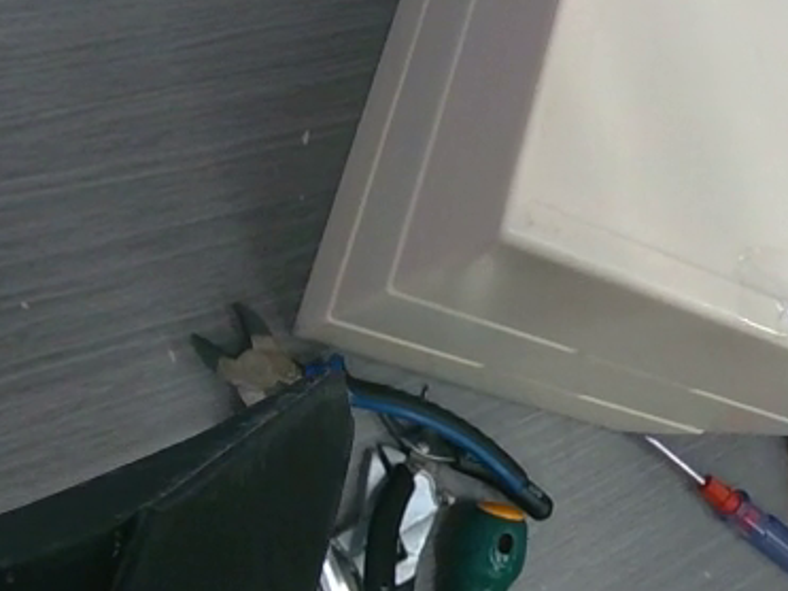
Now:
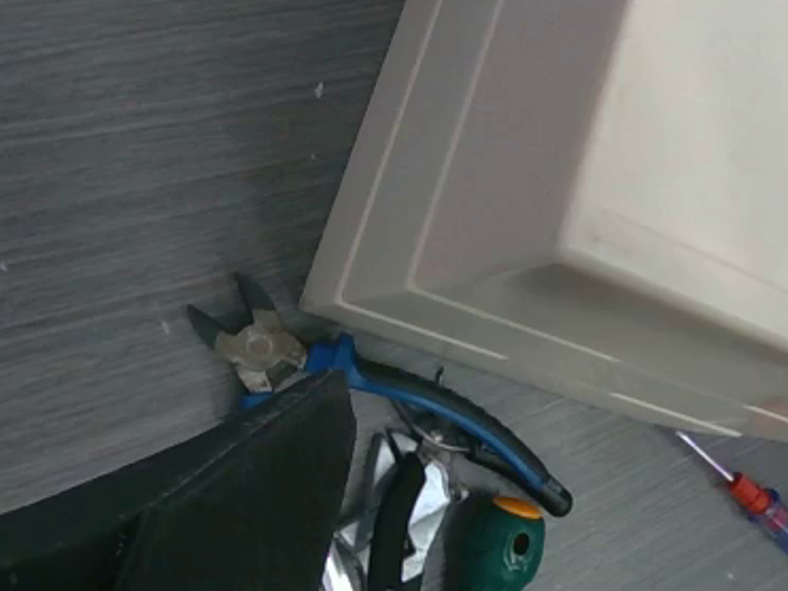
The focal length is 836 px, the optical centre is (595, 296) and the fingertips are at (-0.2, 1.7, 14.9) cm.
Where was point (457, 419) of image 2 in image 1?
[442, 430]
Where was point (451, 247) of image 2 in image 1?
[422, 251]
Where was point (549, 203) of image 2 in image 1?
[494, 198]
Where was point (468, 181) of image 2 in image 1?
[431, 196]
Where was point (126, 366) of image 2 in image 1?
[137, 392]
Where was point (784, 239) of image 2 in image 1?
[685, 224]
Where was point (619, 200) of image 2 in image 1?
[549, 191]
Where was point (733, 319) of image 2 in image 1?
[650, 289]
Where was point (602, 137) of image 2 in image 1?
[534, 135]
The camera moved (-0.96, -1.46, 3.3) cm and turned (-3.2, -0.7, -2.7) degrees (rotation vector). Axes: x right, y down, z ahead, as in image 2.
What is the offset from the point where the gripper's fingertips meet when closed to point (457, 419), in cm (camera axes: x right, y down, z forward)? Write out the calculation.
In image 1: (442, 430)
Lens distortion: small
With the camera's turn undone = (442, 430) rotated by (3.2, 0.7, 2.7) degrees = (449, 375)
Shift in y = 375 - 419 = -44 px
Pixels from centre = 375 - 296 = 79 px
Depth = (focal length * move down - pixels from centre * move ahead) / shift = (836 * (-1.46) - 79 * 3.3) / (-44) = (-1220.56 - 260.7) / (-44) = -1481.26 / (-44) = 33.7 cm
Right of the camera = (x - centre x) * depth / focal length = (457 - 595) * 33.7 / 836 = -5.6 cm
Down from the camera = (y - centre y) * depth / focal length = (419 - 296) * 33.7 / 836 = 5.0 cm
Offset = (right, down, depth) - fingertips = (-5.6, 5.0, 33.7) - (-0.2, 1.7, 14.9) = (-5.4, 3.3, 18.8) cm
Is that point where the fingertips would close? no
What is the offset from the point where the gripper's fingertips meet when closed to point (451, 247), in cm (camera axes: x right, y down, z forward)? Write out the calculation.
In image 1: (422, 251)
Lens distortion: small
With the camera's turn undone = (422, 251) rotated by (3.2, 0.7, 2.7) degrees = (435, 196)
Shift in y = 196 - 247 = -51 px
Pixels from centre = 196 - 296 = -100 px
Depth = (focal length * move down - pixels from centre * move ahead) / shift = (836 * (-1.46) - (-100) * 3.3) / (-51) = (-1220.56 - (-330)) / (-51) = -890.56 / (-51) = 17.5 cm
Right of the camera = (x - centre x) * depth / focal length = (451 - 595) * 17.5 / 836 = -3.0 cm
Down from the camera = (y - centre y) * depth / focal length = (247 - 296) * 17.5 / 836 = -1.0 cm
Offset = (right, down, depth) - fingertips = (-3.0, -1.0, 17.5) - (-0.2, 1.7, 14.9) = (-2.8, -2.7, 2.6) cm
Is that point where the fingertips would close? no
